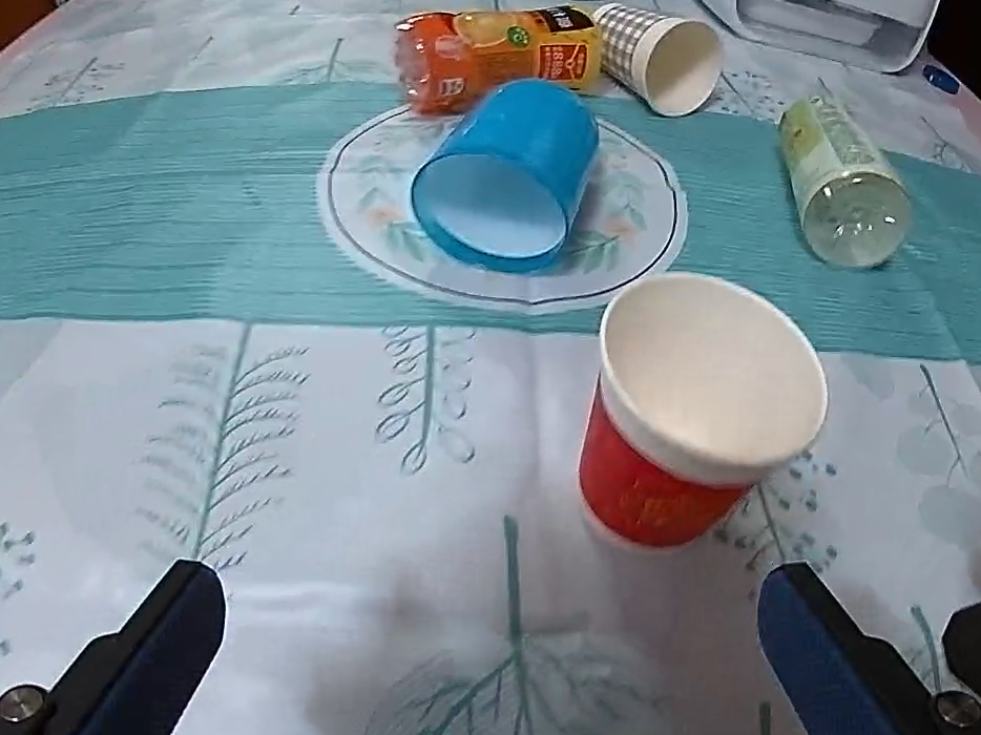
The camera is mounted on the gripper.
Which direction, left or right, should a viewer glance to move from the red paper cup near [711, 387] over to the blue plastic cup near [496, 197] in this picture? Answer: left
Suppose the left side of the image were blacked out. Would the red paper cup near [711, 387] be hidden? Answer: no
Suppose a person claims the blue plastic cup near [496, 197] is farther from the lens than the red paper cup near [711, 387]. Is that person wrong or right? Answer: right
